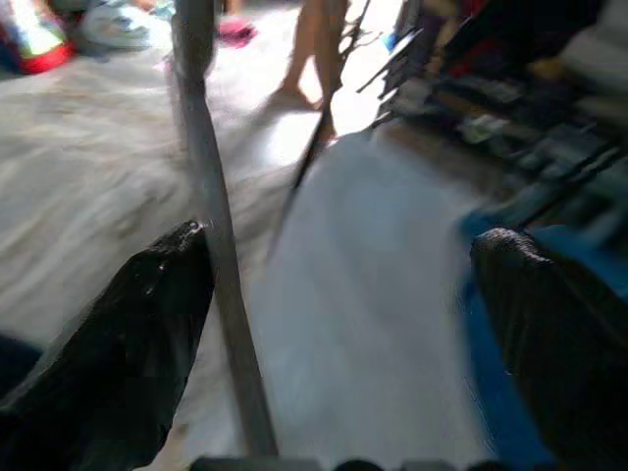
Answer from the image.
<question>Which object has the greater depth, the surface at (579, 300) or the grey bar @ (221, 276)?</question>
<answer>Looks like the grey bar @ (221, 276).</answer>
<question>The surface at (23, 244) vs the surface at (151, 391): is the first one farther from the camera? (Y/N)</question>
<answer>Y</answer>
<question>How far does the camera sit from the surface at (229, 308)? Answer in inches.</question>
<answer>Somewhere near 3.5 inches.</answer>
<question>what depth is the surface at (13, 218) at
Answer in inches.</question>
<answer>37.7 inches, roughly.</answer>
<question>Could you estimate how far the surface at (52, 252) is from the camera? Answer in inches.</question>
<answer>The camera is 36.3 inches from the surface at (52, 252).</answer>
